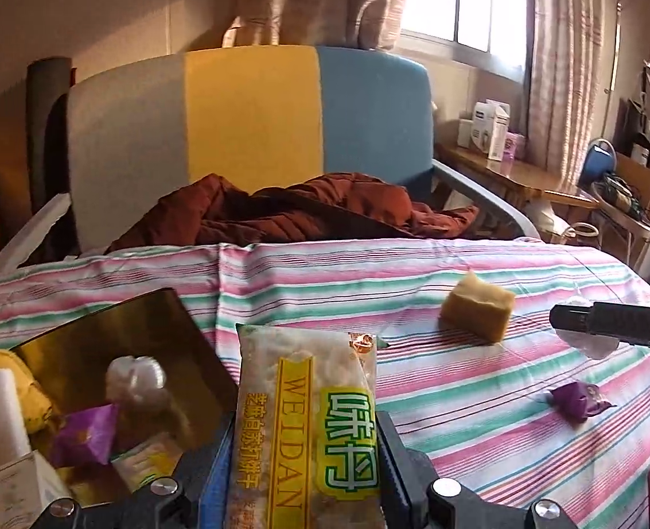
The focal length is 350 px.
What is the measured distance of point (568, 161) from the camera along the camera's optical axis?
1324 millimetres

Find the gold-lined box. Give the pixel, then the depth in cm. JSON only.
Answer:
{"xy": [128, 327], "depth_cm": 29.8}

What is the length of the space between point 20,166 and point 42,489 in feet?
4.436

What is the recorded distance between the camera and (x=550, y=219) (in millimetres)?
1074

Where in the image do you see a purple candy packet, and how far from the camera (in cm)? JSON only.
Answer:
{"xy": [576, 398], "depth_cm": 26.0}

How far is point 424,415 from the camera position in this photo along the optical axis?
267 millimetres

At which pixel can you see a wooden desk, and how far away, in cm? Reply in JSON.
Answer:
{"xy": [518, 177], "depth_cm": 105.3}

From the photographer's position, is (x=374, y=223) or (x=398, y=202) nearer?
(x=374, y=223)

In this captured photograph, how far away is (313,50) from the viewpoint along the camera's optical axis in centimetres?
91.8

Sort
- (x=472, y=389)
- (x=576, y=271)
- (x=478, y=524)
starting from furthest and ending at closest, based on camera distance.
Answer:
(x=576, y=271), (x=472, y=389), (x=478, y=524)

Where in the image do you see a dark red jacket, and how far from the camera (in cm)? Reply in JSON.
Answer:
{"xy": [300, 206], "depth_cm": 62.6}

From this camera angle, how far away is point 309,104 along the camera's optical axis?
0.944 metres

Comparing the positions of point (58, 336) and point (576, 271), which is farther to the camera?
point (576, 271)

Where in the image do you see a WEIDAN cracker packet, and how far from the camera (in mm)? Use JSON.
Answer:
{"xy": [306, 459], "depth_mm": 89}

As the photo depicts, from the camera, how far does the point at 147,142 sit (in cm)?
85.9

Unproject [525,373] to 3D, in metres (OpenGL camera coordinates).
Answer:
(0.217, -0.106, -0.321)

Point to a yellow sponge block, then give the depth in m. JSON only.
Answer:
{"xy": [478, 307], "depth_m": 0.353}

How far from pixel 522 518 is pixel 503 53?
6.115ft

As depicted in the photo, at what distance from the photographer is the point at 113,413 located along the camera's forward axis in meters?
0.218

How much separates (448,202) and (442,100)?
44.7cm

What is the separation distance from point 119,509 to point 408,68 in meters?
1.218

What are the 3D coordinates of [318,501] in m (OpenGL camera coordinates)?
(-0.001, -0.063, -0.080)

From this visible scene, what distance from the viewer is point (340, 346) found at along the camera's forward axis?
0.392ft
